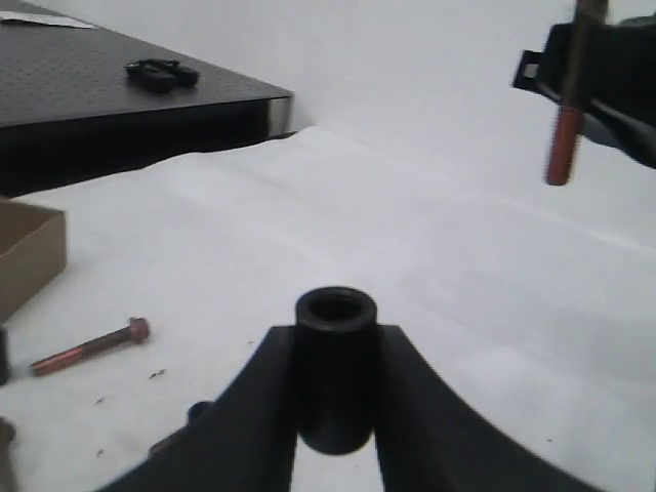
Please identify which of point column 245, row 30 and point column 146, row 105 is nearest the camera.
point column 146, row 105
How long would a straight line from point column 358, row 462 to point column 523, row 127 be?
57.7 cm
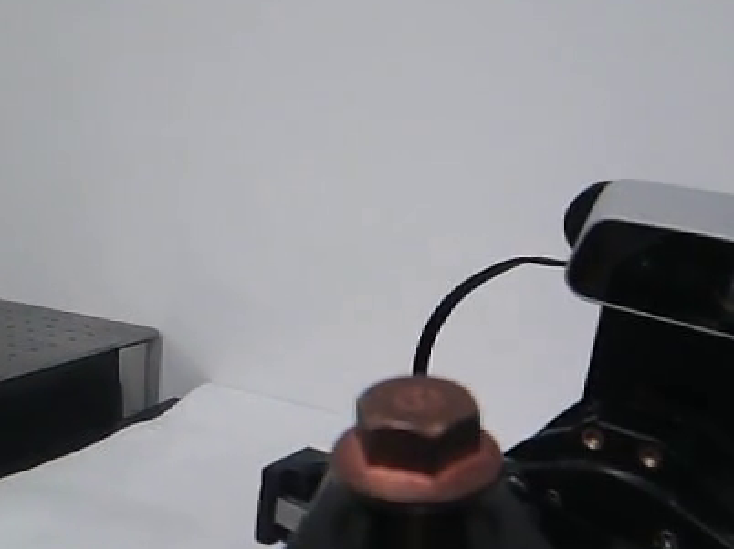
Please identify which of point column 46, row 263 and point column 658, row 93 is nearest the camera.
point column 658, row 93
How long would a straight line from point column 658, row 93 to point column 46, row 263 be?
63.7 cm
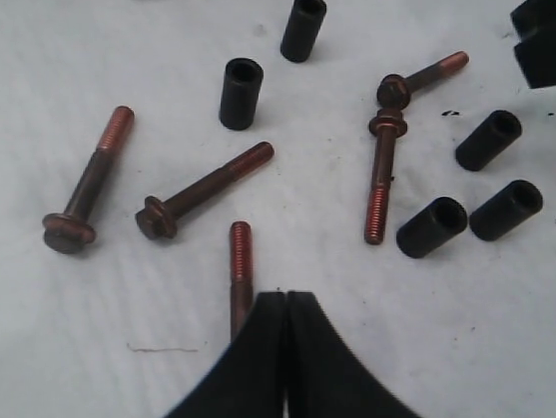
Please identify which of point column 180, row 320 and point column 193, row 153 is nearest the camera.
point column 180, row 320
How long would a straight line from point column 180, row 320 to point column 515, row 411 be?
14.9 cm
